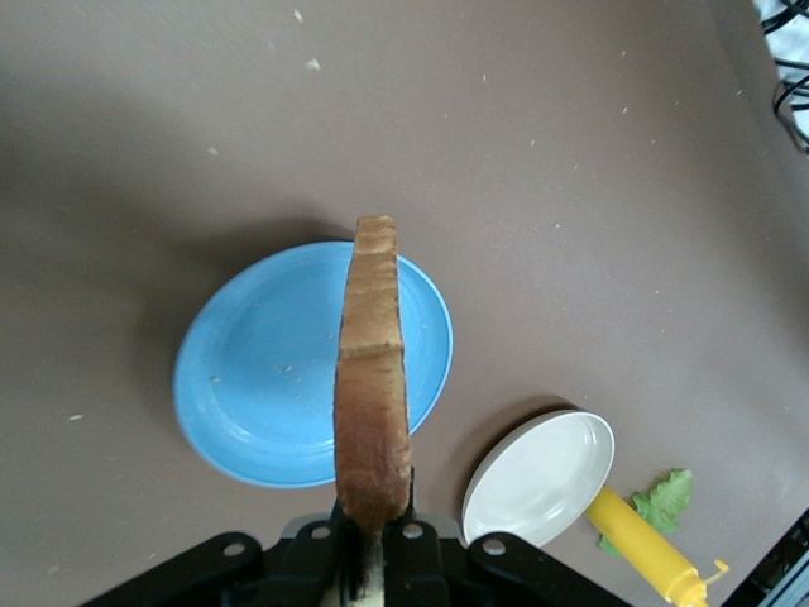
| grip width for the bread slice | 1.6cm |
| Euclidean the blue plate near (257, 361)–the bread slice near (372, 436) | 25.3cm |
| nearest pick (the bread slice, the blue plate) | the bread slice |
